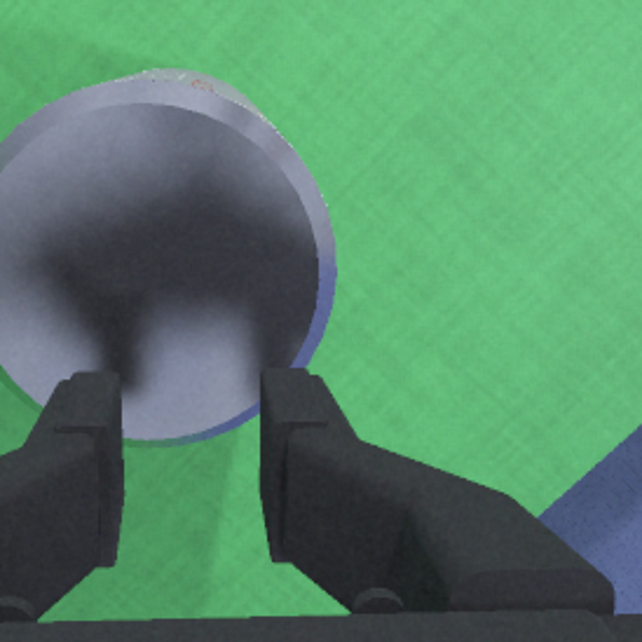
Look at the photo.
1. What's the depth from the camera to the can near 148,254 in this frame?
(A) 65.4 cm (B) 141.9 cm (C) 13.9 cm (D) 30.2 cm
C
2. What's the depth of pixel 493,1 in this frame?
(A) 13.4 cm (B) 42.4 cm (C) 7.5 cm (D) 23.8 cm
D
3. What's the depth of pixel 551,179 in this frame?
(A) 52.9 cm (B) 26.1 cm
B
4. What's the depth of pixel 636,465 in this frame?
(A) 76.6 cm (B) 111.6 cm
A
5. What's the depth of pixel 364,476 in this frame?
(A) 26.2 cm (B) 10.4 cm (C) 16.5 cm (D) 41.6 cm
B
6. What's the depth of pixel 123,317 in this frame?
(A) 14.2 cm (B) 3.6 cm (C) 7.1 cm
A
